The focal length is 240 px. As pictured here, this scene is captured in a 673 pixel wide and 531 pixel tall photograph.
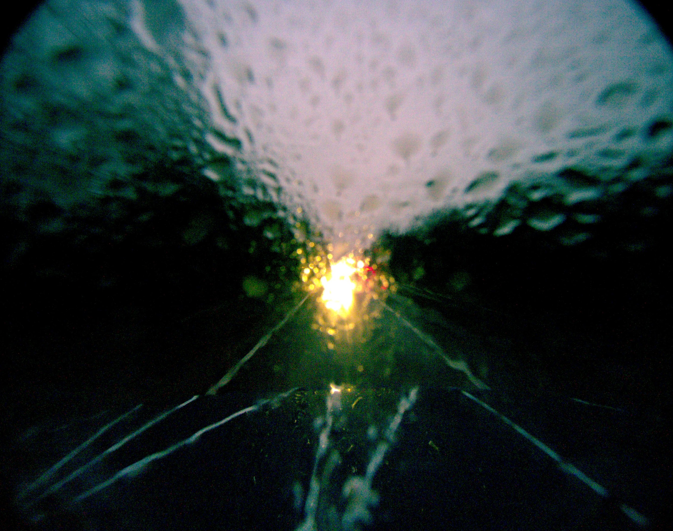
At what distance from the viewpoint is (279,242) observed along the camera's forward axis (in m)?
39.4

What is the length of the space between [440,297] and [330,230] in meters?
51.4

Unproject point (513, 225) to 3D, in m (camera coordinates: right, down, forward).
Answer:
(15.81, -3.83, 21.25)

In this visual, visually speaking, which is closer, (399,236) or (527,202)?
(527,202)

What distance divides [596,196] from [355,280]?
19102 millimetres

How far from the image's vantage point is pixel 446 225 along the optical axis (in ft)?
92.8

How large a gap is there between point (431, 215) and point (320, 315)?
3443cm

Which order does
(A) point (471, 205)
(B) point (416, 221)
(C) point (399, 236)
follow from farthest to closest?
(C) point (399, 236) > (B) point (416, 221) > (A) point (471, 205)

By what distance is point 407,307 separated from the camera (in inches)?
364

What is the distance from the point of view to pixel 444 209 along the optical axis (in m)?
36.4

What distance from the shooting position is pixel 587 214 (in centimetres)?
1675

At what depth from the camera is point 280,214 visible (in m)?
37.9

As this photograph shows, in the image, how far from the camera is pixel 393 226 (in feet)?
190

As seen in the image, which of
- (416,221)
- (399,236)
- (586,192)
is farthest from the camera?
(399,236)

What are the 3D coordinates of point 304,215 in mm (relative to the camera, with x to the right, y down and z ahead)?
(-8217, -13056, 58232)

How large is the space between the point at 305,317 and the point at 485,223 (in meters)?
26.8

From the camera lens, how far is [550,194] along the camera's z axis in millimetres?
17815

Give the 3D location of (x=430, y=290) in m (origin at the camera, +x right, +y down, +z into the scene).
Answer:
(5.92, 1.42, 15.06)

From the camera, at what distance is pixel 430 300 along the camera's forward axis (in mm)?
10862

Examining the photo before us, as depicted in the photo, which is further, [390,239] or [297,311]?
[390,239]

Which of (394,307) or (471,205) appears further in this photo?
(471,205)

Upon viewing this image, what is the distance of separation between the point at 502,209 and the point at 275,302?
24.0 meters

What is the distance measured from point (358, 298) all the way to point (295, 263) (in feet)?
138
